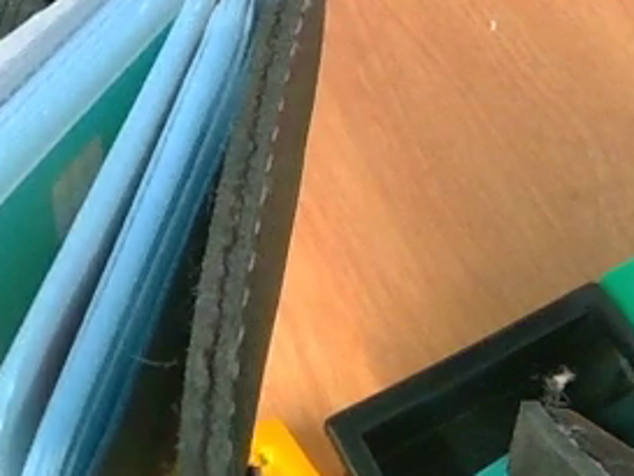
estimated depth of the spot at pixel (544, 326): 36 cm
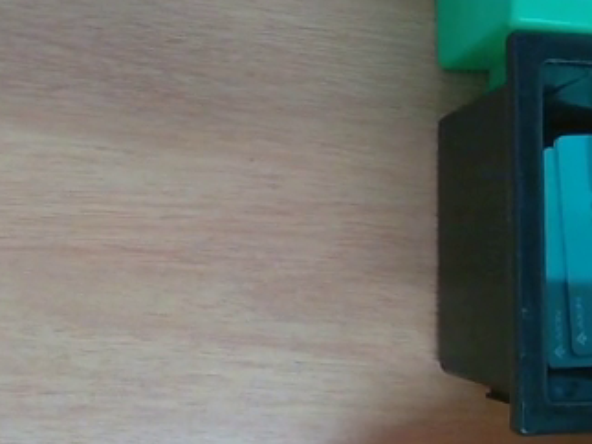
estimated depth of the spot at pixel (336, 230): 28 cm
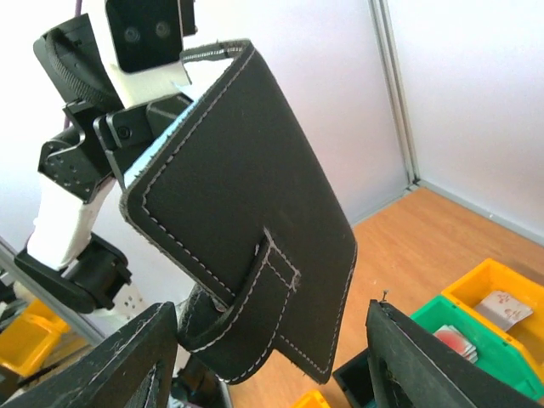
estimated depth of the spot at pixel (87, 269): 47 cm
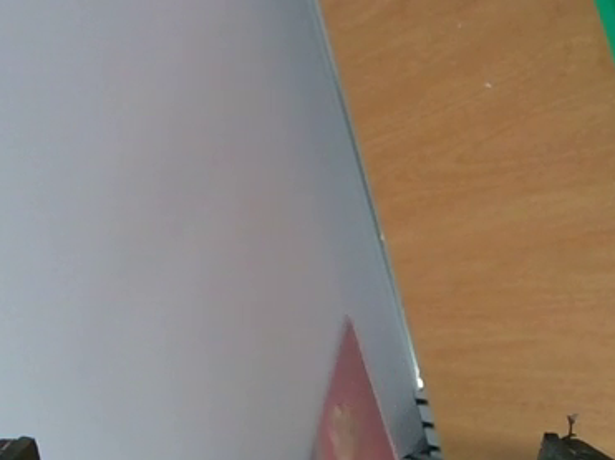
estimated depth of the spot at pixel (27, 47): 65 cm
